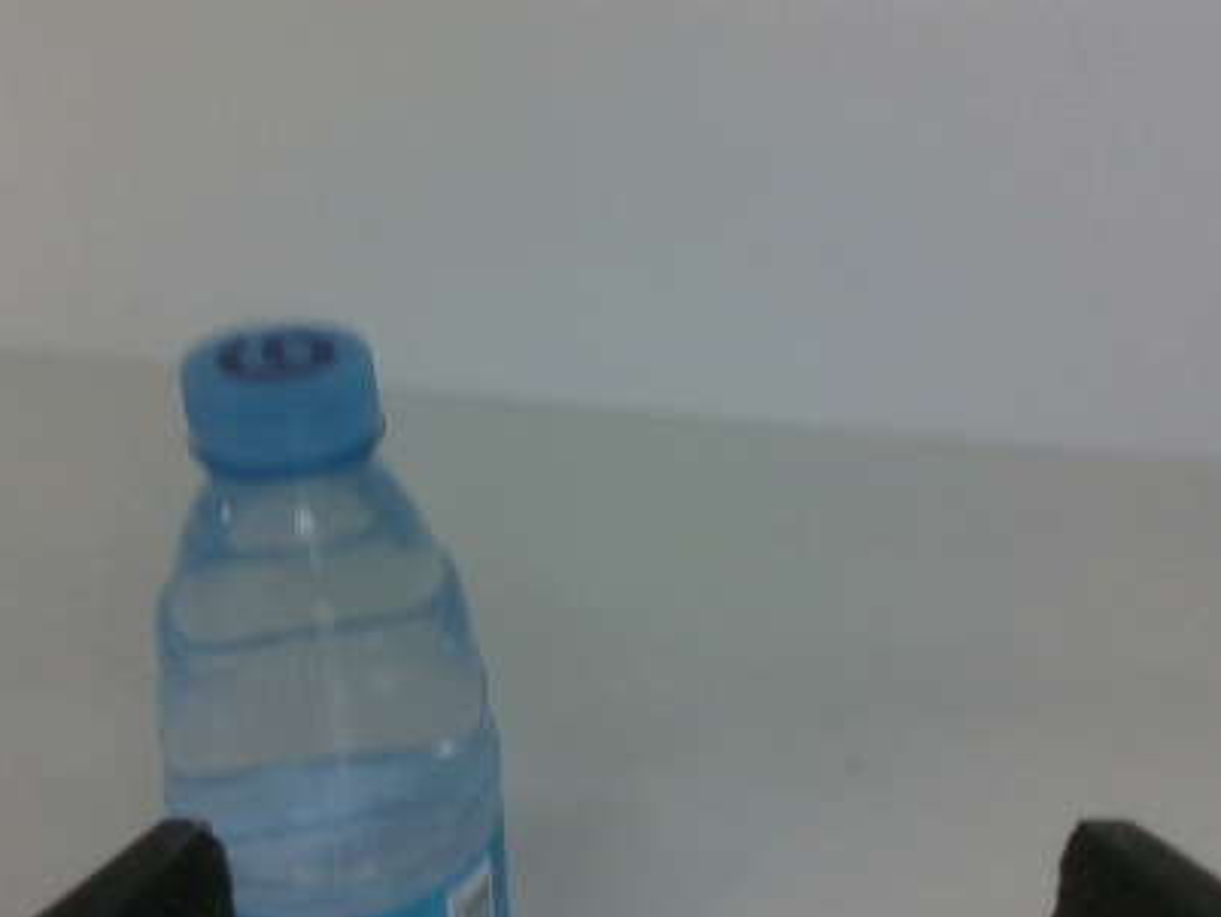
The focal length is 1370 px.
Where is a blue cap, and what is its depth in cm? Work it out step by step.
Location: (277, 381)
Edge pixels: (186, 414), (375, 383)
Span in the image = √((375 − 186)² + (414 − 383)²) = 192 px
True span ≈ 3.0 cm
Distance = focal length × true span / span in the image = 1370 × 3.0 / 192 = 21.4 cm
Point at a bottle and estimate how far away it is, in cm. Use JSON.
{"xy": [323, 699], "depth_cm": 23.9}
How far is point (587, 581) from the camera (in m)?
0.479
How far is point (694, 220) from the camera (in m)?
0.552
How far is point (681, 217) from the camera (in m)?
0.553
